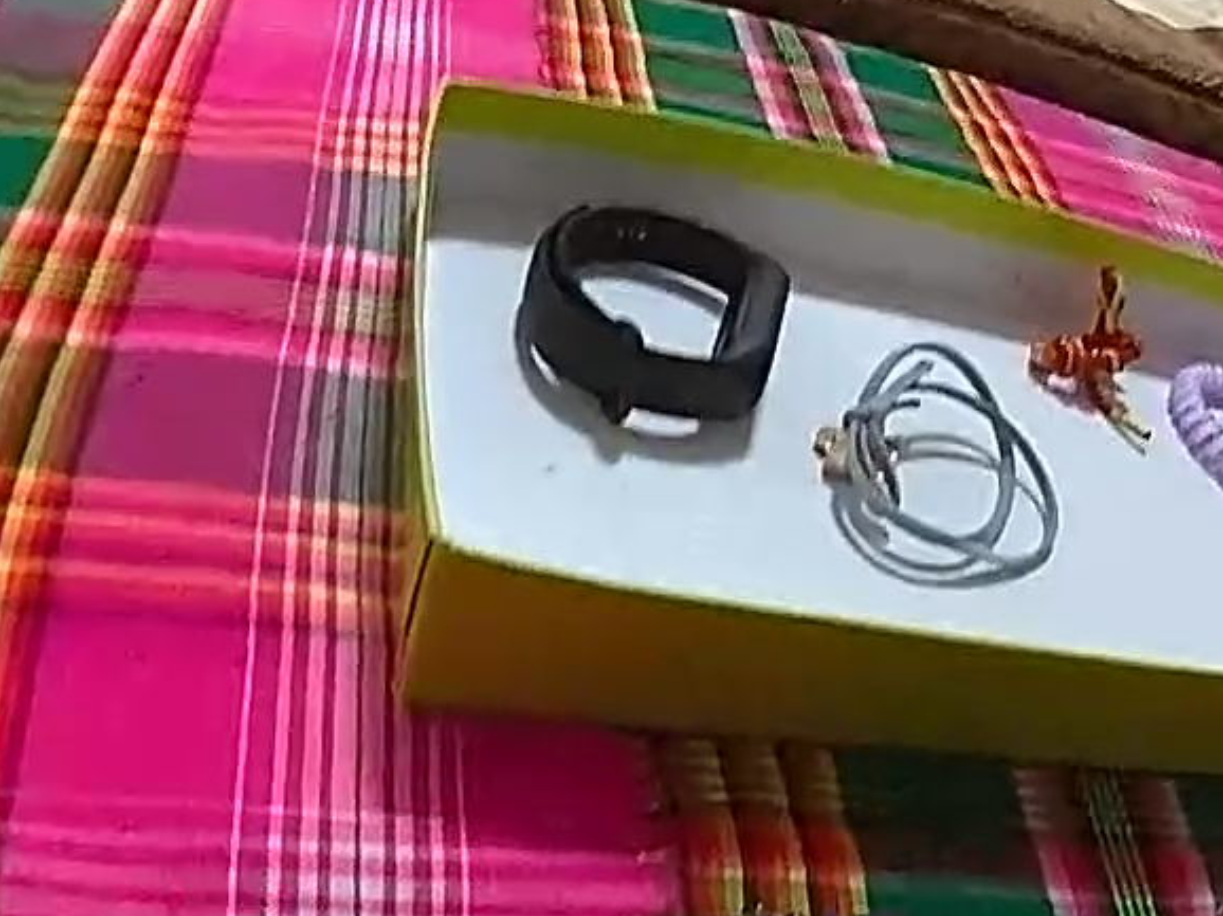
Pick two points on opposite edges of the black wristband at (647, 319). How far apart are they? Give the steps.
Actual size ≈ 5.1 cm
Edge pixels: (525, 287), (772, 352)
Size in the image = sqrt((772 - 525)^2 + (352 - 287)^2) = 255 px
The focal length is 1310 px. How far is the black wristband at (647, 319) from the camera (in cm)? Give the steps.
Distance = focal length * actual size / size in the image = 1310 * 5.1 / 255 = 26.2 cm
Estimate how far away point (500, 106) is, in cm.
27.7
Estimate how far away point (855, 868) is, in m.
0.20
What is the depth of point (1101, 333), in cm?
30.7
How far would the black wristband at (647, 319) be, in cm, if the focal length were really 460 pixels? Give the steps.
Distance = focal length * actual size / size in the image = 460 * 5.1 / 255 = 9.2 cm
